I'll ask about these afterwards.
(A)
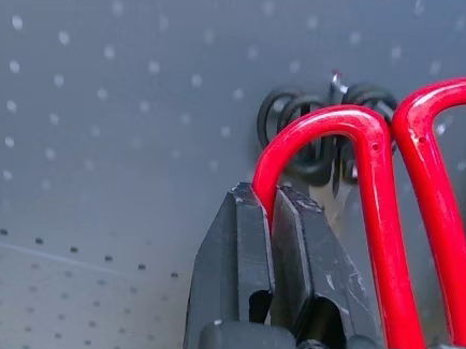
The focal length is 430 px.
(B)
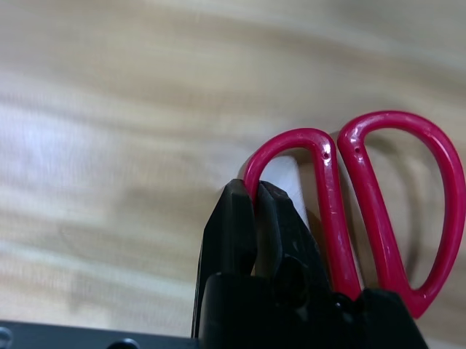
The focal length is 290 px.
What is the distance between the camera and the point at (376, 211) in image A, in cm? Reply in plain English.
10.6 cm, roughly.
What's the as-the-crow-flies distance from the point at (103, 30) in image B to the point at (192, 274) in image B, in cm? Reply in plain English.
Straight line: 12.2 cm.
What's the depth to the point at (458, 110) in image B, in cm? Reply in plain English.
Its depth is about 12.4 cm.
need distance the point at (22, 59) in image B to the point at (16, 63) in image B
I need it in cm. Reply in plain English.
Estimated: 0.4 cm.
